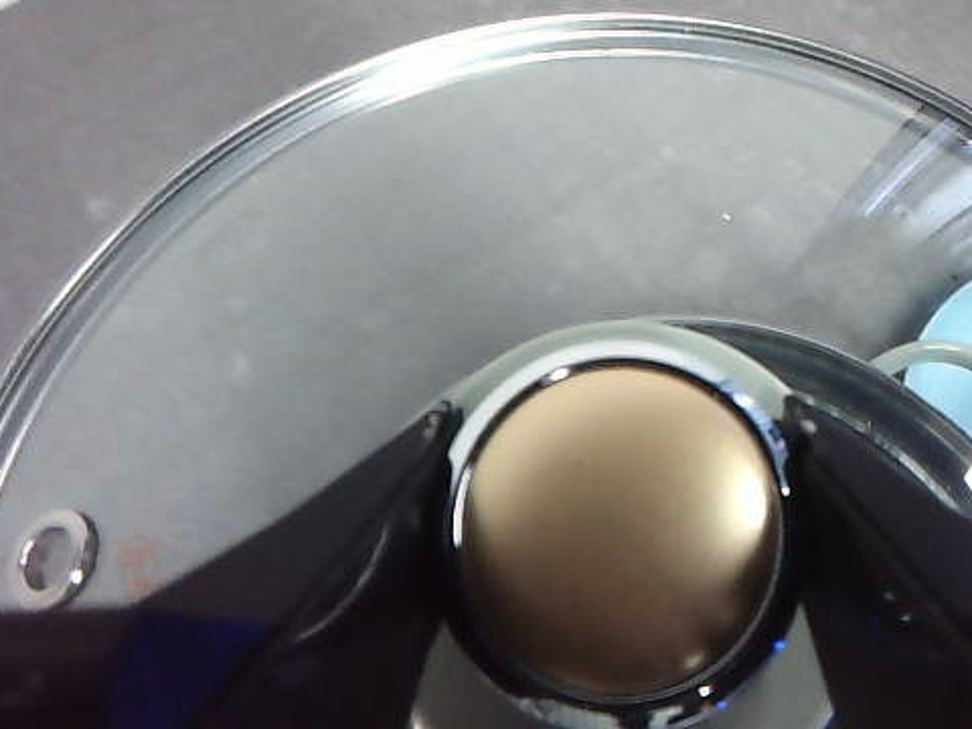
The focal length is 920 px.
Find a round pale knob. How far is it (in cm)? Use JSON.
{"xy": [624, 517], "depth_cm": 10.1}
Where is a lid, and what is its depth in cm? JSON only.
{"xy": [493, 187], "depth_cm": 50.2}
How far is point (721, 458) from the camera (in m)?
0.103
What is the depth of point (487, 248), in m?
0.484
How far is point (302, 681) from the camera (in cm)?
7.7
